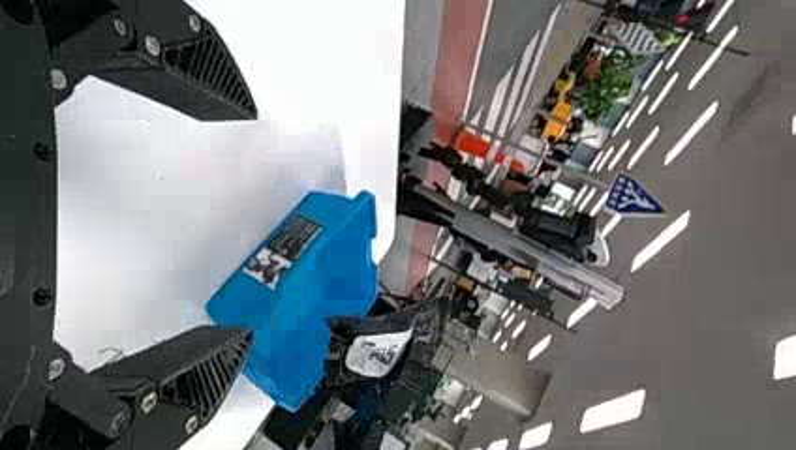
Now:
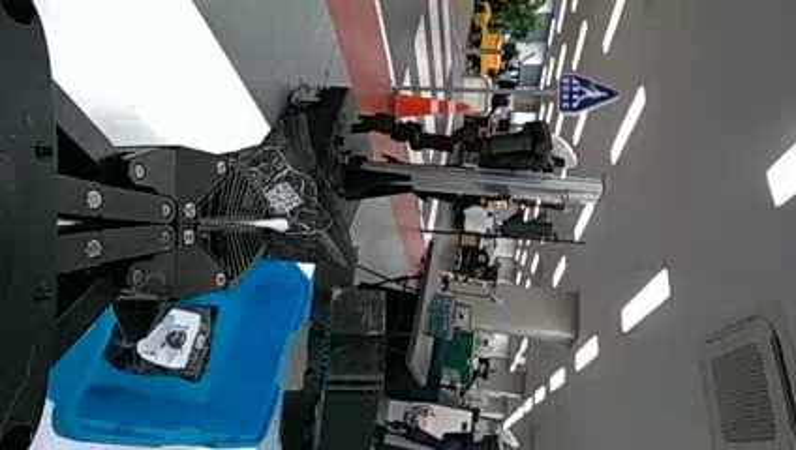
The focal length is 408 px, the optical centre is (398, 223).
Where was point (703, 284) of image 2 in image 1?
[674, 419]
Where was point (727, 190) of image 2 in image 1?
[732, 342]
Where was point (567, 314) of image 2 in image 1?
[532, 390]
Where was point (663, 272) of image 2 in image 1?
[641, 391]
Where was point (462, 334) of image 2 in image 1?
[435, 373]
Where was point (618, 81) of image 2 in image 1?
[667, 196]
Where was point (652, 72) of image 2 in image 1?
[703, 202]
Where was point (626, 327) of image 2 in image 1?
[584, 427]
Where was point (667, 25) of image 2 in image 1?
[734, 166]
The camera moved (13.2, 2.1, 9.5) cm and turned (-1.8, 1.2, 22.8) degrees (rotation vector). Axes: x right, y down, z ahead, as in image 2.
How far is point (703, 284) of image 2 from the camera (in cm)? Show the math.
In image 1: (674, 419)
Lens distortion: small
Corrected for the turn = (674, 419) rotated by (1.8, -1.2, -22.8) degrees = (709, 284)
Parallax in x = 709 − 703 = 6 px, too small to triangulate
Depth ≈ 301.5 cm
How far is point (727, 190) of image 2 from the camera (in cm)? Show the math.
In image 1: (732, 342)
Lens distortion: small
Corrected for the turn = (732, 342) rotated by (1.8, -1.2, -22.8) degrees = (734, 193)
Parallax in x = 734 − 727 = 7 px, too small to triangulate
Depth ≈ 285.1 cm
